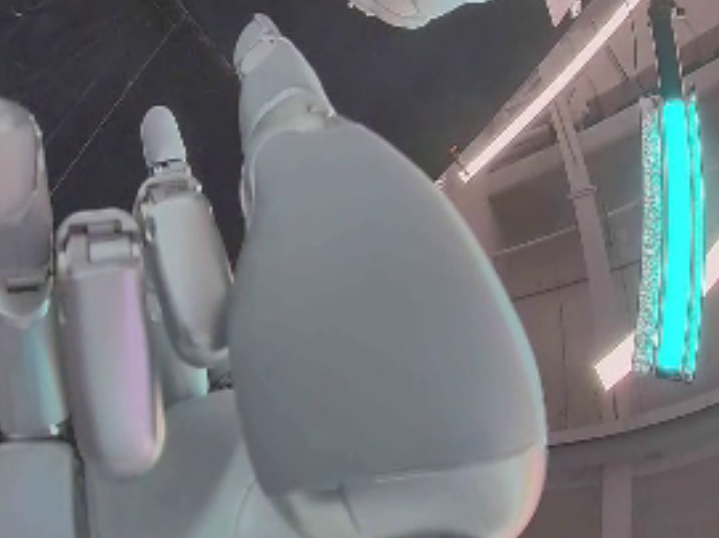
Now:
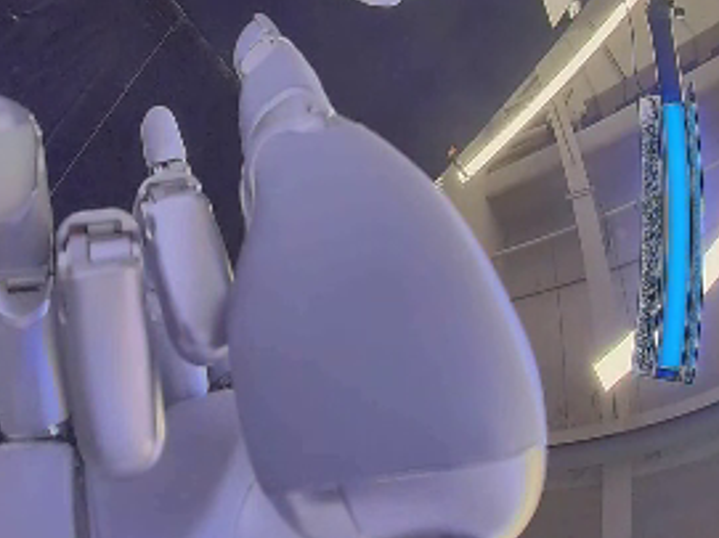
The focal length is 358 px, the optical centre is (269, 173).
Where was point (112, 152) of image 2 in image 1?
[113, 151]
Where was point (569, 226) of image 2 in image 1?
[570, 226]
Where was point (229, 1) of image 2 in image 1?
[230, 0]
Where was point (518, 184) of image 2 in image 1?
[520, 184]
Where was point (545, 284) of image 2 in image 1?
[546, 285]
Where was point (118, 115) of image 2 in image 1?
[119, 114]
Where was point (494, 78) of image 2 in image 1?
[496, 78]
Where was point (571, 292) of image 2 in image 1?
[572, 293]
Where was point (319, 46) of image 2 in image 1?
[321, 45]
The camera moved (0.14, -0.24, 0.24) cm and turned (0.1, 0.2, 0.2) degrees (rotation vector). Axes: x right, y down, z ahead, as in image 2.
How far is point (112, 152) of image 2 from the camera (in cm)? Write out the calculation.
Match in image 1: (113, 151)
Lens distortion: too large to triangulate
Estimated depth ≈ 83.2 cm
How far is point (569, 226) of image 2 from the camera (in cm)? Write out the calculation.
Match in image 1: (570, 226)
Lens distortion: too large to triangulate
Estimated depth ≈ 228.2 cm
